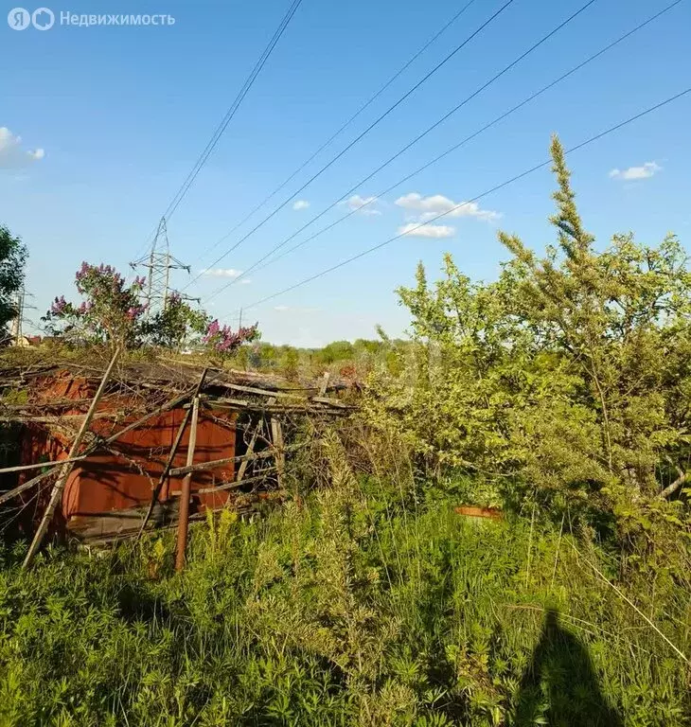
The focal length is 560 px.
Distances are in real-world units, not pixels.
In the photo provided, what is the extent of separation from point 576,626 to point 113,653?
337cm

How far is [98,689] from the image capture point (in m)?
3.16

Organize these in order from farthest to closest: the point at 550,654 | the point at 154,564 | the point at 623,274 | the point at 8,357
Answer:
the point at 8,357
the point at 154,564
the point at 623,274
the point at 550,654

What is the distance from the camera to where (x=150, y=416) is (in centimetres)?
654

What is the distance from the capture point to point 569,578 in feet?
16.5

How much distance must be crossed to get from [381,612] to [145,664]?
1.60 meters

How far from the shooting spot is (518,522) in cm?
631

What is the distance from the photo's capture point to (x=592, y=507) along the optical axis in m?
5.59

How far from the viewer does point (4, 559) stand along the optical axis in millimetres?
5020

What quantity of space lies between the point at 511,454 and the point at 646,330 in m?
1.66

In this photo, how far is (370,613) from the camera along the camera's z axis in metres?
2.77

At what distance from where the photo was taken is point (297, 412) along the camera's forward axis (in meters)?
8.36

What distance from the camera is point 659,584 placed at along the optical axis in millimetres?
4172

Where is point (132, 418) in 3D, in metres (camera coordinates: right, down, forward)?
(-2.69, 0.70, 7.04)

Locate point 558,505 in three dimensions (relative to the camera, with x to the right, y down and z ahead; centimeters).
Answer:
(219, 145, 573)

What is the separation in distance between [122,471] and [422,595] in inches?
168

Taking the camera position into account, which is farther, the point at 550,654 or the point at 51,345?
the point at 51,345

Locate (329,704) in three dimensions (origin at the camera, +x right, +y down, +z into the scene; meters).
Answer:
(-0.09, 1.86, 3.04)

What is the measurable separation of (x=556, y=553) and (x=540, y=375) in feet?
5.64

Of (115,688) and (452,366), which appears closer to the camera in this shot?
(115,688)

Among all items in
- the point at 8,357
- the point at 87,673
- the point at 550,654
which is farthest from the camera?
the point at 8,357

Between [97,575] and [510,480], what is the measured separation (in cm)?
449

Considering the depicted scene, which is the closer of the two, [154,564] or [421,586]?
[421,586]
